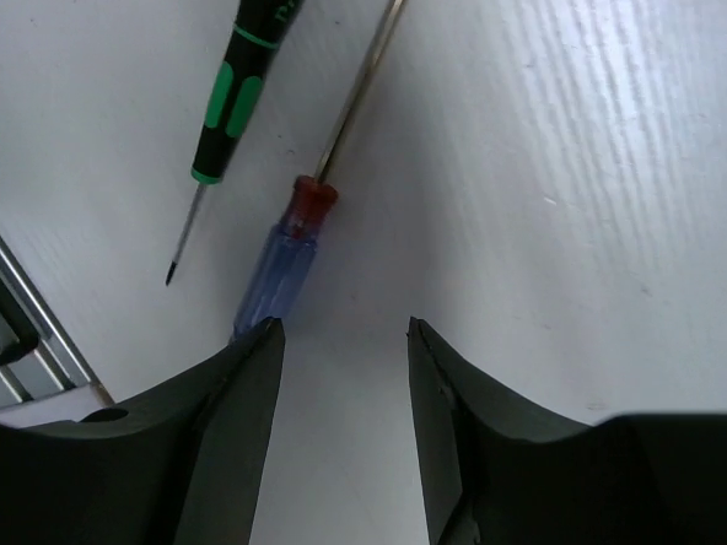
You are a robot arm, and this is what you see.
From where the camera is, is the blue screwdriver at (x=278, y=264) the more distant one compared to the metal rail at (x=36, y=297)? Reply YES or NO.
Answer: NO
Tell me the distance between the camera and the green screwdriver at (x=236, y=92). Answer in a sentence.
Answer: The range from the camera to the green screwdriver at (x=236, y=92) is 146 mm.
What's the distance to the spot at (x=235, y=19) from the camera position? Answer in a sentence.
Answer: From the lens, the spot at (x=235, y=19) is about 147 mm away.
Depth ordering question: the spot at (x=263, y=70) in front of the spot at (x=579, y=360) relative to the camera? Reply YES or NO.
Answer: YES
Depth reading at the spot at (x=553, y=338)? Answer in a sentence.
Answer: The image puts the spot at (x=553, y=338) at a depth of 168 mm.
What is the true 3D distance from the green screwdriver at (x=236, y=92) to the spot at (x=235, y=19)? Answer in a sentence.
Answer: In the real scene, the green screwdriver at (x=236, y=92) and the spot at (x=235, y=19) are separated by 23 mm, point to point.
